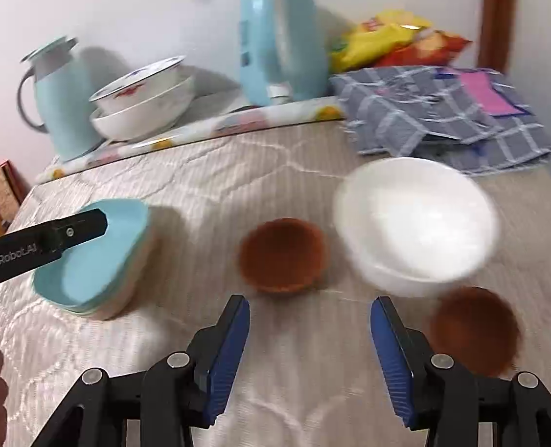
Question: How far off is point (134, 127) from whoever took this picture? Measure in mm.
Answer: About 413 millimetres

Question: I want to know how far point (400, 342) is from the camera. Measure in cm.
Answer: About 8.0 centimetres

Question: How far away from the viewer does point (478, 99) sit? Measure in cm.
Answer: About 30.7 centimetres

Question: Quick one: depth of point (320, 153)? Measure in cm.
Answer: About 36.0 centimetres

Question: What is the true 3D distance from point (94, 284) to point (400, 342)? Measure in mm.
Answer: About 305 millimetres

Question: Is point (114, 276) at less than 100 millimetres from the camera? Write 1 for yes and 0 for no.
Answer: 0

